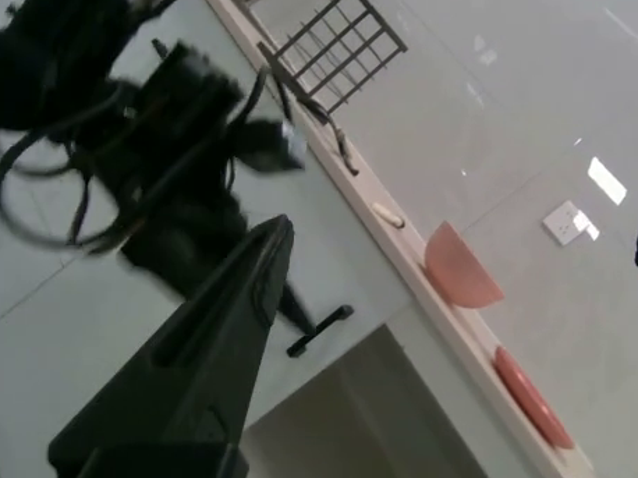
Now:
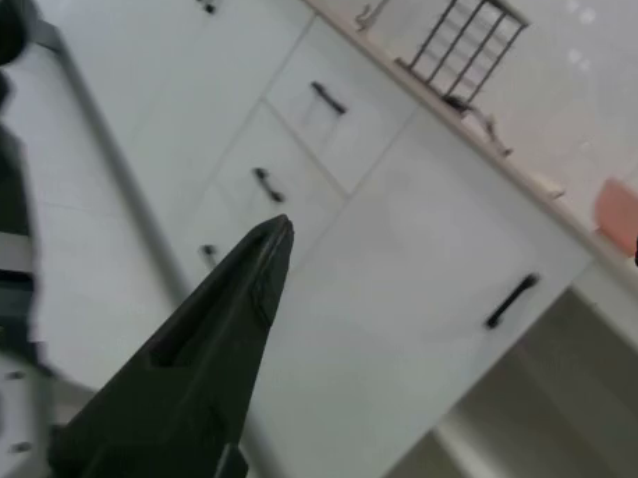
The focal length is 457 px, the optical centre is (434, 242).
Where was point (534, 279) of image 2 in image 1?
[346, 312]
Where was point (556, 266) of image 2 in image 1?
[373, 302]
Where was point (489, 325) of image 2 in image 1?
[291, 353]
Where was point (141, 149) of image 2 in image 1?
out of view
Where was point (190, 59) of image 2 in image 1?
out of view
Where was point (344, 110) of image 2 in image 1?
hidden
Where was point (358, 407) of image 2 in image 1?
hidden
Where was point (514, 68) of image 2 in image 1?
[401, 87]
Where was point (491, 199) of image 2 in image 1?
[323, 218]
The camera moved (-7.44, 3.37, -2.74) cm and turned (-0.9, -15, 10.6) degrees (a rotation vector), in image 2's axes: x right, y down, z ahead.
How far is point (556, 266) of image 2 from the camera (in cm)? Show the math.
Match in image 1: (373, 302)
Lens distortion: small
With the camera's turn undone = (373, 302) rotated by (0.9, 15, -10.6) degrees = (504, 294)
Shift in x = 504 − 556 = -52 px
Pixels from centre = 504 − 434 = 70 px
Depth = (focal length × move right − pixels from centre × move ahead) ÷ shift = (457 × (-7.44) − 70 × (-2.74)) ÷ (-52) = (-3400.08 − (-191.8)) ÷ (-52) = -3208.28 ÷ (-52) = 61.7 cm
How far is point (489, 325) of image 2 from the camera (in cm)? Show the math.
Match in image 1: (291, 353)
Lens distortion: small
With the camera's turn undone = (291, 353) rotated by (0.9, 15, -10.6) degrees = (436, 354)
Shift in x = 436 − 489 = -53 px
Pixels from centre = 436 − 434 = 2 px
Depth = (focal length × move right − pixels from centre × move ahead) ÷ shift = (457 × (-7.44) − 2 × (-2.74)) ÷ (-53) = (-3400.08 − (-5.48)) ÷ (-53) = -3394.6 ÷ (-53) = 64.0 cm
